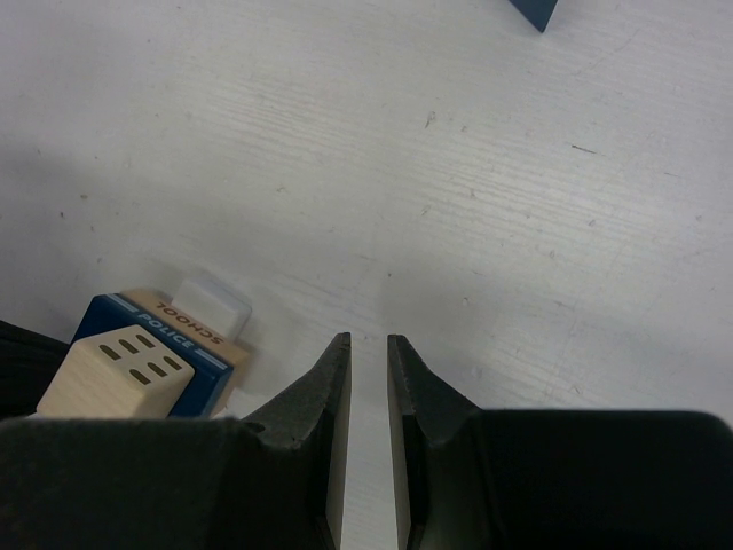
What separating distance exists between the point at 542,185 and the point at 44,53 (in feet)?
0.772

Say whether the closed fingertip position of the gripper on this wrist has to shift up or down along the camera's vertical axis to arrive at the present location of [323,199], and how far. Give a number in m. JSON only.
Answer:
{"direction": "up", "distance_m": 0.054}

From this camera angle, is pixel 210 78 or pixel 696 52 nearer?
pixel 696 52

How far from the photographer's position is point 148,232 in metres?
0.212

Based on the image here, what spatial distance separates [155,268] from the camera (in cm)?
21.3

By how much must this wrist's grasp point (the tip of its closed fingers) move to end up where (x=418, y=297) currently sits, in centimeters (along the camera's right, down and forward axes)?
(2.0, -1.1, 4.4)

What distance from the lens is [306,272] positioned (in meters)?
0.201

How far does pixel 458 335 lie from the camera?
192 millimetres

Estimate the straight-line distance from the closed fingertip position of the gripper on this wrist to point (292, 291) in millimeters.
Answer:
66

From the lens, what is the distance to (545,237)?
0.600 ft

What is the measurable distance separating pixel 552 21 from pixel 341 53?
0.086 metres

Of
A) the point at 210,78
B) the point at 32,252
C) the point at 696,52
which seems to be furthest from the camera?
the point at 32,252

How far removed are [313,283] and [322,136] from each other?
0.064m

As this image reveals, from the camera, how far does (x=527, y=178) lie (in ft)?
0.598

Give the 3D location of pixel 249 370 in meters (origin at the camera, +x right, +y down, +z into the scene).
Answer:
(-0.059, 0.041, 0.209)

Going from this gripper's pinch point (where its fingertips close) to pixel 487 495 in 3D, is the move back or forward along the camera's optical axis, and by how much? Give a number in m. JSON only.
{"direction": "back", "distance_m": 0.113}

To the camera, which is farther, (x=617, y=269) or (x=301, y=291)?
(x=301, y=291)

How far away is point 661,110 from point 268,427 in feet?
0.604

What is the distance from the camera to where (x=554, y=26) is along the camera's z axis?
0.176 m

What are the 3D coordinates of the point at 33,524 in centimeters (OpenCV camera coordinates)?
(-2.3, 1.6, 3.0)

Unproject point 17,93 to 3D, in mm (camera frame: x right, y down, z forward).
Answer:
(-172, -90, 214)

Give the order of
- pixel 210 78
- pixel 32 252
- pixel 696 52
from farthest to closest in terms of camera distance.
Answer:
pixel 32 252 → pixel 210 78 → pixel 696 52

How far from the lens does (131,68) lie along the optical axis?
0.673 feet

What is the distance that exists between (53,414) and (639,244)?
8.57 inches

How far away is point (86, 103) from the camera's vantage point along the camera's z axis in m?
0.210

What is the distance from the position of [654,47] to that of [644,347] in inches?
4.59

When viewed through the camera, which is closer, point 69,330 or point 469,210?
point 469,210
